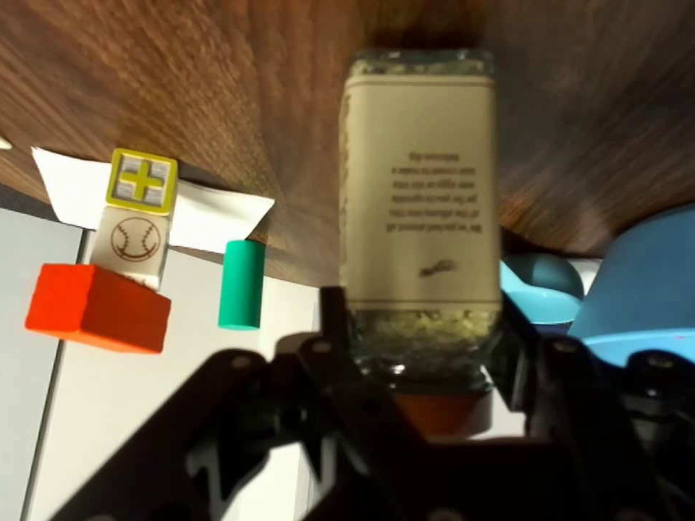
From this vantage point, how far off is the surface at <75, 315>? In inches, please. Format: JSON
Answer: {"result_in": 8.3}
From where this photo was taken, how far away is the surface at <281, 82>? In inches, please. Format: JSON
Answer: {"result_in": 7.3}
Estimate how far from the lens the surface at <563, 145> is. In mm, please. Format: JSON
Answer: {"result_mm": 214}
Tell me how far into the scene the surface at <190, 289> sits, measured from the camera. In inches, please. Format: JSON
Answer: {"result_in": 54.6}
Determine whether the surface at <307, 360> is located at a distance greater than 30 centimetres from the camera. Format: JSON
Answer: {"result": false}
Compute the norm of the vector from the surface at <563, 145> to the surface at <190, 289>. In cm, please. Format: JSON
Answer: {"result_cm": 128.3}
